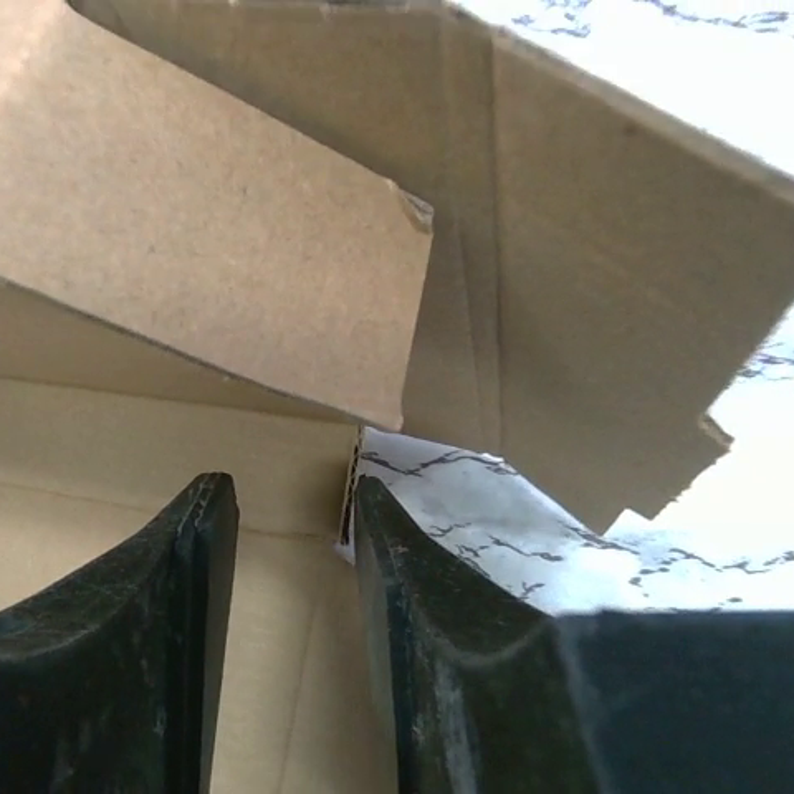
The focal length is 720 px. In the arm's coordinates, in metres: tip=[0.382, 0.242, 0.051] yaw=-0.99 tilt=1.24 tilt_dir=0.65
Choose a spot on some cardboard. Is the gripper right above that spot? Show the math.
Cardboard: pixel (42, 282)
Going straight down, the gripper lands at: (291, 492)
Gap right in the picture ≈ 0.006 m (as if seen from straight overhead; perspective puts the point's pixel left of the landing spot)
Gap up in the picture ≈ -0.005 m (as if seen from straight overhead; perspective puts the point's pixel above the landing spot)
Picture right, in the arm's axes = (cos(yaw), sin(yaw)) = (cos(-0.99), sin(-0.99)) = (0.549, -0.836)
Picture up, in the arm's axes = (-sin(yaw), cos(yaw)) = (0.836, 0.549)
Move = gap right · picture right + gap up · picture up = 0.006 · (0.549, -0.836) + (-0.005) · (0.836, 0.549) = (-0.001, -0.008) m
Target = tip + move = (0.382, 0.242) + (-0.001, -0.008) = (0.381, 0.234) m
Length of the move = √((-0.001)² + (-0.008)²) = 0.008 m
Lined up (within 0.02 m)? 0.008 < 0.02, so yes
